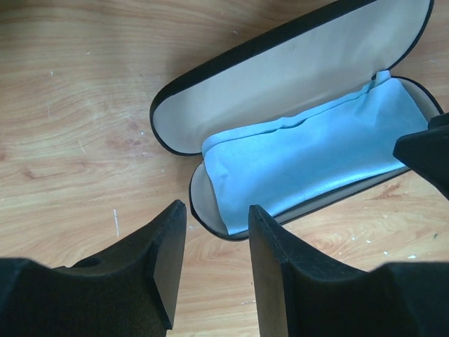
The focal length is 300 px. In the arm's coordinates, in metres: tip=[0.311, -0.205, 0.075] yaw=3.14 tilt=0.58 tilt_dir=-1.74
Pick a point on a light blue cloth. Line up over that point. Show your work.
Light blue cloth: at (280, 161)
Spot straight below the gripper: (208, 177)
Error right in the image ~ 0.047 m
Error up in the image ~ 0.011 m
Image right, in the arm's axes = (cos(yaw), sin(yaw)) = (cos(3.14), sin(3.14)) = (-1.000, 0.002)
Image up, in the arm's axes = (-sin(yaw), cos(yaw)) = (-0.002, -1.000)
Move = error right * image right + error up * image up = 0.047 * (-1.000, 0.002) + 0.011 * (-0.002, -1.000) = (-0.047, -0.011) m
New position = tip + move = (0.311, -0.205) + (-0.047, -0.011) = (0.264, -0.216) m
Length of the move = sqrt((-0.047)**2 + (-0.011)**2) = 0.048 m
Lined up already (within 0.02 m)? 0.048 >= 0.02, so no
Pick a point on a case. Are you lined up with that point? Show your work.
Case: at (307, 62)
Spot straight below the gripper: (208, 177)
Error right in the image ~ 0.058 m
Error up in the image ~ 0.071 m
Image right, in the arm's axes = (cos(yaw), sin(yaw)) = (cos(3.14), sin(3.14)) = (-1.000, 0.002)
Image up, in the arm's axes = (-sin(yaw), cos(yaw)) = (-0.002, -1.000)
Move = error right * image right + error up * image up = 0.058 * (-1.000, 0.002) + 0.071 * (-0.002, -1.000) = (-0.058, -0.071) m
New position = tip + move = (0.311, -0.205) + (-0.058, -0.071) = (0.253, -0.276) m
Length of the move = sqrt((-0.058)**2 + (-0.071)**2) = 0.092 m
Lined up (within 0.02 m)? 0.092 >= 0.02, so no
